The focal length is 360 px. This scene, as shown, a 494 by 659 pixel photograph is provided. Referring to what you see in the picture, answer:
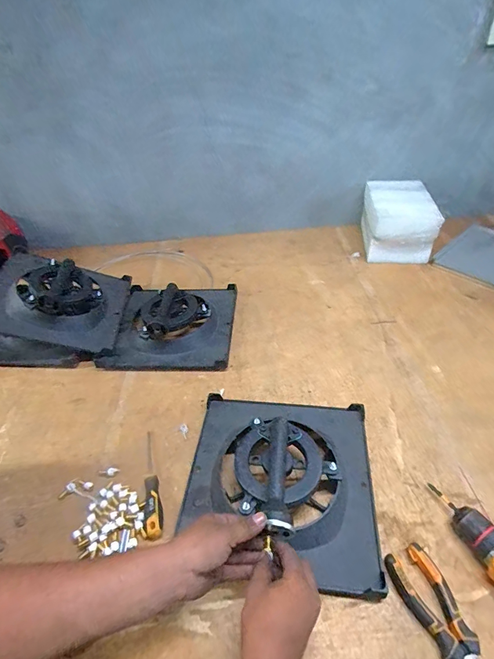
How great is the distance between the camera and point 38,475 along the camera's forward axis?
63.7 cm

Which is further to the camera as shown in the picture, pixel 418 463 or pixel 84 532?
pixel 418 463

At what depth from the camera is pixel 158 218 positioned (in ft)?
4.585

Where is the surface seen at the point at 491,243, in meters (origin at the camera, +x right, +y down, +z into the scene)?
(0.724, -0.255, 1.075)

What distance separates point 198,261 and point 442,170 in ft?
2.698

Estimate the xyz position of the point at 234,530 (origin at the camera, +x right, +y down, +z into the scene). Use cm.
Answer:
(-1.5, 24.1, 43.5)

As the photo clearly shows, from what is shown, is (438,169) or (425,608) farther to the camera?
(438,169)

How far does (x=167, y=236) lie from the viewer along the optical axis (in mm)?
1411

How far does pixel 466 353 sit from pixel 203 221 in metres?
0.975

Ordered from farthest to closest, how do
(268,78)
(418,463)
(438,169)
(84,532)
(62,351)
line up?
(438,169), (268,78), (62,351), (418,463), (84,532)

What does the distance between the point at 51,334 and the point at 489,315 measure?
40.55 inches

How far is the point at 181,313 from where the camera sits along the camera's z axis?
0.880 m

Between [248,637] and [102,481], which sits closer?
[248,637]

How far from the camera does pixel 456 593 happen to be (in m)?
0.483

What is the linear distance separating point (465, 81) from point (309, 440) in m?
1.079

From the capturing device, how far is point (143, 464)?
644 mm

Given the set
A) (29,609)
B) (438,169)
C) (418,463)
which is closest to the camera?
(29,609)

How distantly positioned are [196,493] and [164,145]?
1.014m

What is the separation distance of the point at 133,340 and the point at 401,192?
0.874 metres

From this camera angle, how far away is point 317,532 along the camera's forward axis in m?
0.532

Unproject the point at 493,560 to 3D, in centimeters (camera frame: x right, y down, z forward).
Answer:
(32.1, 30.1, 47.3)

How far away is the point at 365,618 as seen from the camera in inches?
18.42

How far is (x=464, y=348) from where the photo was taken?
80.0cm
